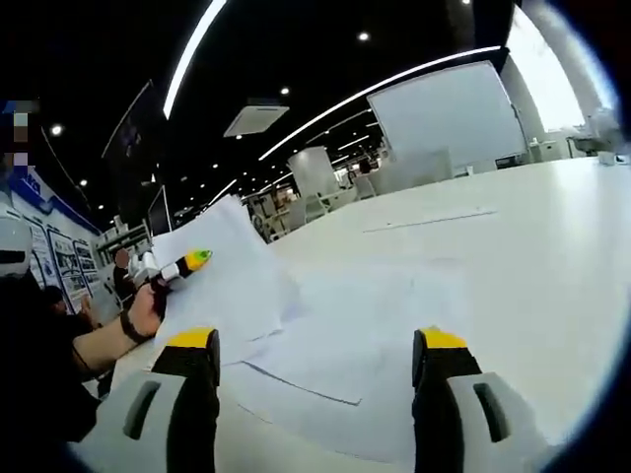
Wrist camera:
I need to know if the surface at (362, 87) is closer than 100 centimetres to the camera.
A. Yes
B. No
B
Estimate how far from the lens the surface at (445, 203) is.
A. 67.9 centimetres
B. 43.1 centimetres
B
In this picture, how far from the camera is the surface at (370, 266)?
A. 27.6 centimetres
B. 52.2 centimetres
A
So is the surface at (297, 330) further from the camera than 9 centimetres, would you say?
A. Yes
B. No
A
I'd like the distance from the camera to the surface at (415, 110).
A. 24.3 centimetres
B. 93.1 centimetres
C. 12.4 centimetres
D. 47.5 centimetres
B
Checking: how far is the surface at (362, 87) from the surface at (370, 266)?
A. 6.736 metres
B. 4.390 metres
B
